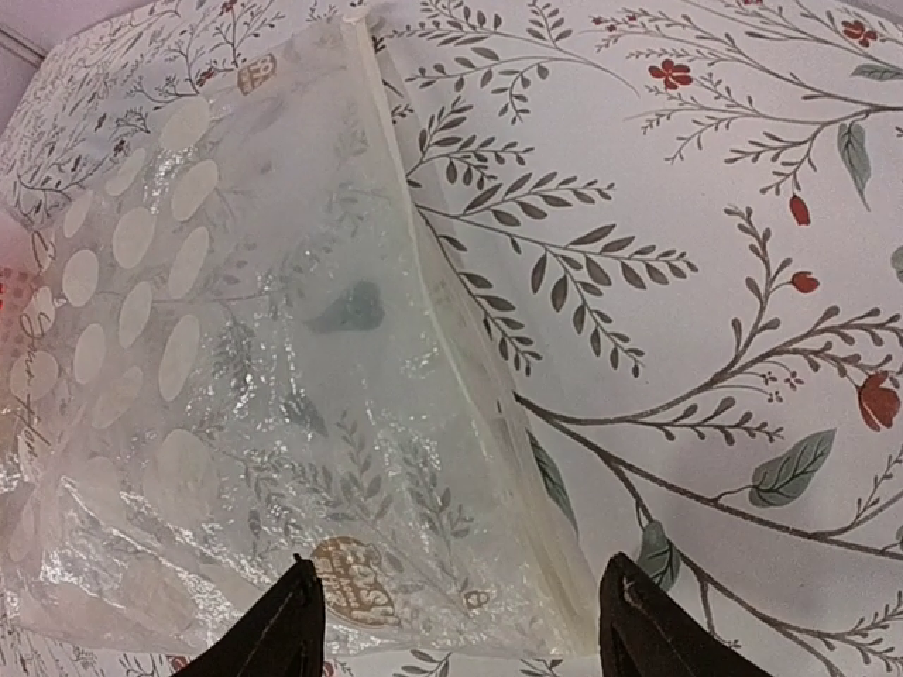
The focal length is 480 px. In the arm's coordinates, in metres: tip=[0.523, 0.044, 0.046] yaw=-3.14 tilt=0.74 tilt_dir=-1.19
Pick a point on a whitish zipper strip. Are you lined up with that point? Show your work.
Whitish zipper strip: at (418, 270)
Going straight down, the gripper lands at: (504, 545)
Offset right in the picture ≈ -0.025 m
Offset up in the picture ≈ 0.088 m
Picture right, in the arm's axes = (cos(yaw), sin(yaw)) = (cos(-3.14), sin(-3.14)) = (-1.000, -0.002)
Picture up, in the arm's axes = (-sin(yaw), cos(yaw)) = (0.002, -1.000)
Move = offset right × picture right + offset up × picture up = -0.025 × (-1.000, -0.002) + 0.088 × (0.002, -1.000) = (0.025, -0.088) m
Goal = tip + move = (0.523, 0.044) + (0.025, -0.088) = (0.548, -0.044) m
Distance to move = √(0.025² + (-0.088)²) = 0.091 m
Lined up (within 0.02 m)? 0.091 ≥ 0.02, so no
